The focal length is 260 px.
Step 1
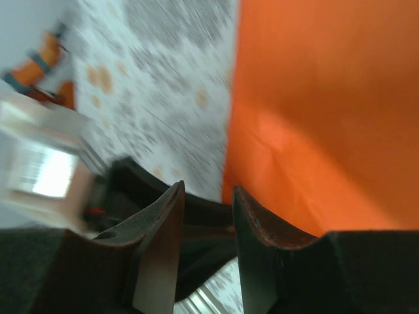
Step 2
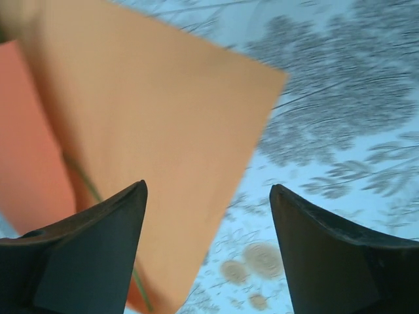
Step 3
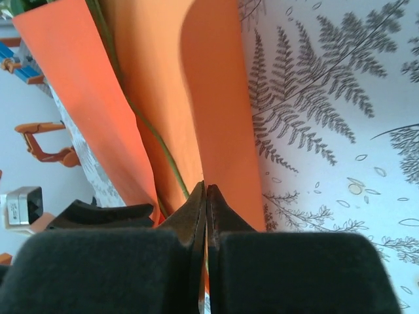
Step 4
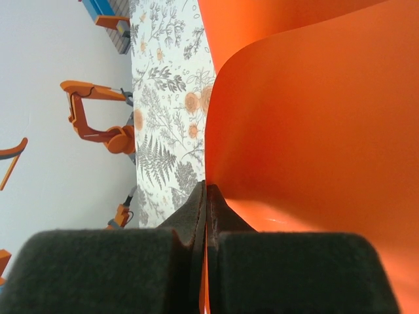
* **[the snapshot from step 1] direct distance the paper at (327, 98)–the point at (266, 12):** 7.2 cm
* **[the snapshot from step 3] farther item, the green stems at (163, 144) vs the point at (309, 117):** the green stems at (163, 144)
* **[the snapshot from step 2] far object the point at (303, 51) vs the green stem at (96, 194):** the green stem at (96, 194)
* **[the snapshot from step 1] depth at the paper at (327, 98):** 15.9 cm
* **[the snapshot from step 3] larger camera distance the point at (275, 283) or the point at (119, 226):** the point at (119, 226)
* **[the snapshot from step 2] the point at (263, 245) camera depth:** 23.7 cm
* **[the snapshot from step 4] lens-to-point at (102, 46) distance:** 50.2 cm
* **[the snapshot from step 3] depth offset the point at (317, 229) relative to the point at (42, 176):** -53.9 cm
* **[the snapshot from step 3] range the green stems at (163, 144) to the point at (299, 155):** 18.0 cm
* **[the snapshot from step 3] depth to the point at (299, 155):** 17.9 cm
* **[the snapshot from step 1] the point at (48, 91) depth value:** 48.5 cm
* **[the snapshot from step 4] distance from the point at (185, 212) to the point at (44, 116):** 48.3 cm
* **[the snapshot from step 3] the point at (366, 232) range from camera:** 16.2 cm
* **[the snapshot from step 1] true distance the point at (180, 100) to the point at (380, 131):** 17.8 cm
